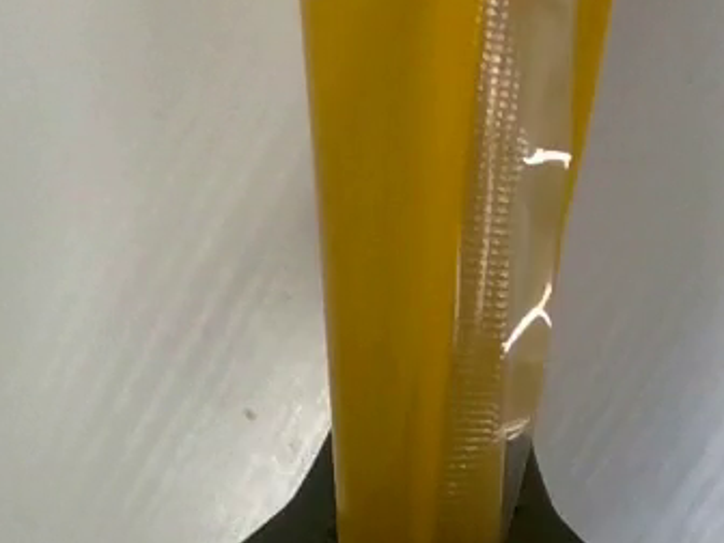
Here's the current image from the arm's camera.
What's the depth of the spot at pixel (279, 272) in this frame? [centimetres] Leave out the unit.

15.8

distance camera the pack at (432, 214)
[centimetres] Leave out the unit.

8.9

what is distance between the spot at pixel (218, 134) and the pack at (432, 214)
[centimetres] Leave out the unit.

7.7

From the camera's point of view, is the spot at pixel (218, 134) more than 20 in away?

Nope

